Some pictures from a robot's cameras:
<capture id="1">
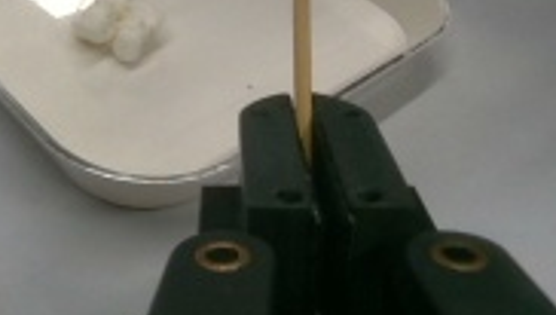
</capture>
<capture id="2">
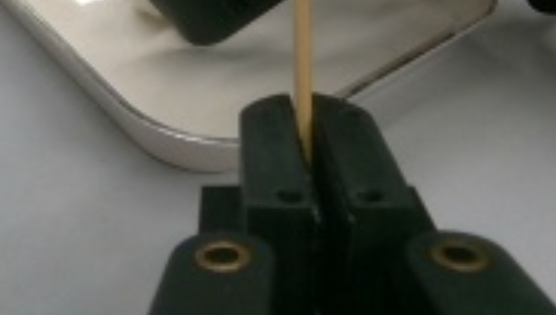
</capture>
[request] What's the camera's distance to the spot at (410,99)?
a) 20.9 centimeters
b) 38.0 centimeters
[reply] a
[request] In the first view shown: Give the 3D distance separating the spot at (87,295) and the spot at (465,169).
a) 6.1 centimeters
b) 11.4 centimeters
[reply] b
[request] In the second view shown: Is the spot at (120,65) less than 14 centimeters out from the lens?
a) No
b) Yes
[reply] a
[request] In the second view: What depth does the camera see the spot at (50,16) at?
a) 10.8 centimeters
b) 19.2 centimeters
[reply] b
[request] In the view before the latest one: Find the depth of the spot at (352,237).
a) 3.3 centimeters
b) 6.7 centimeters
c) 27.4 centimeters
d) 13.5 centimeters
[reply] b
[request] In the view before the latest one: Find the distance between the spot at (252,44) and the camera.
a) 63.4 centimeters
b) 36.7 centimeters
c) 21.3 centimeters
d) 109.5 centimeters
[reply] c
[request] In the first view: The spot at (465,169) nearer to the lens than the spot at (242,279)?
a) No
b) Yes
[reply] a
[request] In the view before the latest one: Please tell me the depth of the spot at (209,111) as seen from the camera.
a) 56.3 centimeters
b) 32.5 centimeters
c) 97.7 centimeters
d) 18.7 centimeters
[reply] d
